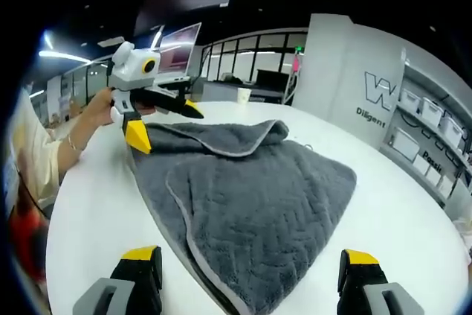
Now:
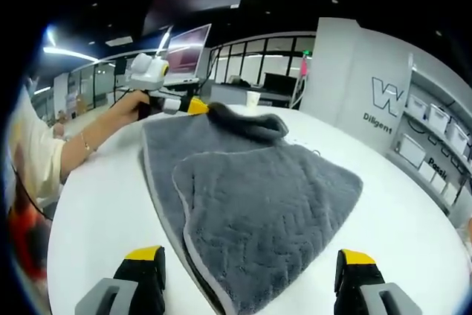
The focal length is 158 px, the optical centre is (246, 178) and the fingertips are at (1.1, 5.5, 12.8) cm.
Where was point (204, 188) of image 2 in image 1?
[202, 191]
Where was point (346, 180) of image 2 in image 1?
[339, 173]
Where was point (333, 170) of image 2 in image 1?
[326, 164]
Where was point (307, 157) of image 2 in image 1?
[300, 152]
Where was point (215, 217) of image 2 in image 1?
[216, 220]
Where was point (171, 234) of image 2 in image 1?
[171, 241]
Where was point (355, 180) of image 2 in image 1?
[349, 173]
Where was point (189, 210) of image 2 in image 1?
[189, 215]
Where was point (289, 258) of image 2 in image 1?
[296, 256]
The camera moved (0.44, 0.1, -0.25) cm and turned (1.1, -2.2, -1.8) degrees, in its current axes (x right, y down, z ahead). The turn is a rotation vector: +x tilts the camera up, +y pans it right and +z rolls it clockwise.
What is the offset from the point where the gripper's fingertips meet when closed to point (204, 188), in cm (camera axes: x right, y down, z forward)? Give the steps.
In image 1: (202, 191)
Lens distortion: small
Corrected for the turn = (202, 191) rotated by (-1.1, 2.2, 1.8) degrees = (208, 193)
Disparity in y = 193 - 188 = 5 px, too small to triangulate
Depth ≈ 19.5 cm
Right of the camera = (x - centre x) * depth / focal length = (204 - 246) * 19.5 / 158 = -5.2 cm
Down from the camera = (y - centre y) * depth / focal length = (188 - 178) * 19.5 / 158 = 1.2 cm
Offset = (right, down, depth) - fingertips = (-5.2, 1.2, 19.5) - (1.1, 5.5, 12.8) = (-6.3, -4.3, 6.7) cm
Between the fingers? no
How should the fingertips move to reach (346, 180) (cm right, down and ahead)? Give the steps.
In image 1: (339, 173)
Lens distortion: too large to triangulate
Depth ≈ 27.4 cm
Right of the camera ≈ 20.3 cm
Down from the camera ≈ 0.4 cm
Offset = (right, down, depth) - fingertips = (20.3, 0.4, 27.4) - (1.1, 5.5, 12.8) = (19.2, -5.1, 14.6) cm
Between the fingers? no
